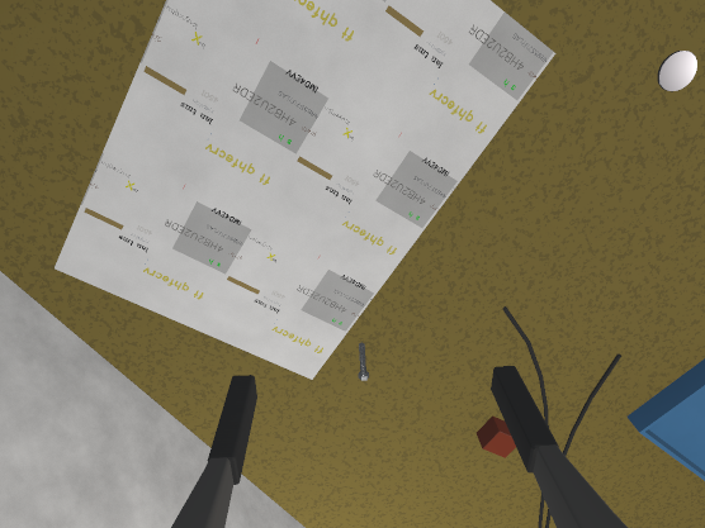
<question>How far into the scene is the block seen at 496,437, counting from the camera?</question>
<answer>The depth is 42.0 cm.</answer>
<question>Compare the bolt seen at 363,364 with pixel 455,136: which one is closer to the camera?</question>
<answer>Pixel 455,136 sits closer.</answer>
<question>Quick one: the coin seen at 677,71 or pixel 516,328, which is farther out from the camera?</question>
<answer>My answer is pixel 516,328.</answer>
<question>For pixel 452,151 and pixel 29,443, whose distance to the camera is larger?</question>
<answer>The more distant is pixel 29,443.</answer>
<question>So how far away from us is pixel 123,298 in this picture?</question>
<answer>34.8 cm or so.</answer>
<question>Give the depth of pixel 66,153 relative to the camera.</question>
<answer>It's roughly 29.8 cm from the lens.</answer>
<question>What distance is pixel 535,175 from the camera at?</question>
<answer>I'd estimate 32.9 cm.</answer>
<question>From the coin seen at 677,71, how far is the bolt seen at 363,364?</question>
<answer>Estimated: 29.7 cm.</answer>
